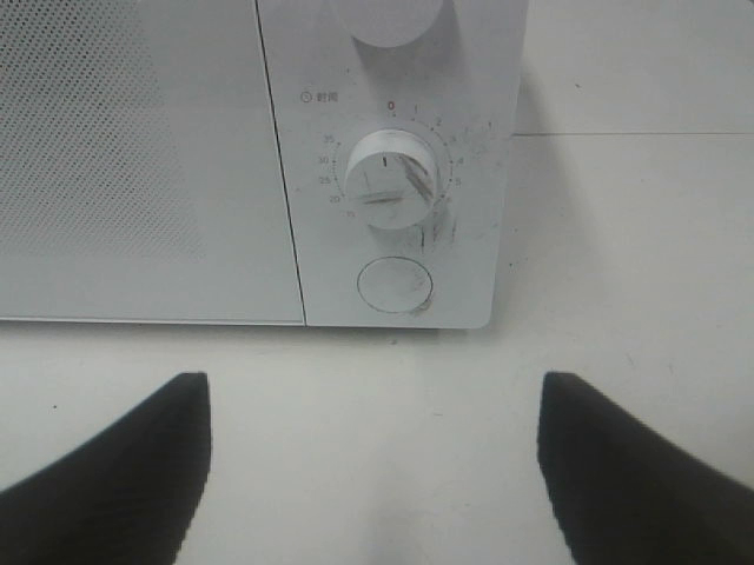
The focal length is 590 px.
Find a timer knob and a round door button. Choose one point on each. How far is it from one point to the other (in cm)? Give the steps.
Timer knob: at (391, 173), depth ≈ 22.5 cm
Round door button: at (394, 283), depth ≈ 28.2 cm
Offset across the image ≈ 4.4 cm
Depth offset = 28.2 − 22.5 = 5.7 cm
Total distance = √(offset across the image² + depth offset²) = √(4.4² + 5.7²) = 7.2 cm
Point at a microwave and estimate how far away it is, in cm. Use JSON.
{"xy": [218, 161], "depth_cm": 24.9}
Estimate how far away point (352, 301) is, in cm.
29.2
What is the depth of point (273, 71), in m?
0.221
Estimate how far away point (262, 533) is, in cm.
23.8
